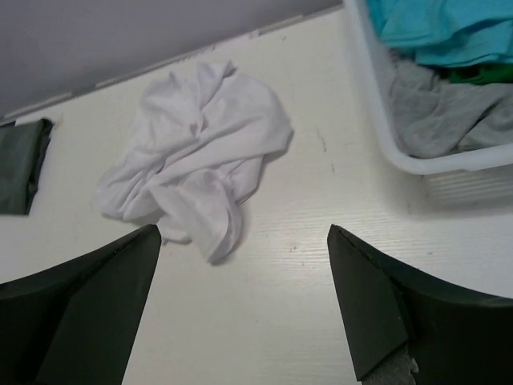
The distance separating the cloth at (205, 130) from the fingertips is 337 mm.
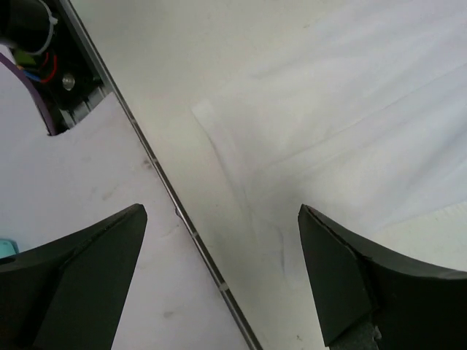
The distance separating the metal strip from the fingertips is 344 mm.
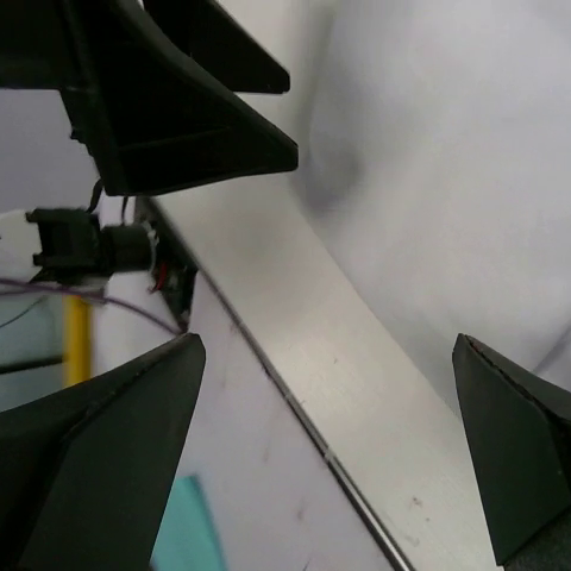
The distance separating the cloth at (515, 173) from the fingertips is 131 mm.
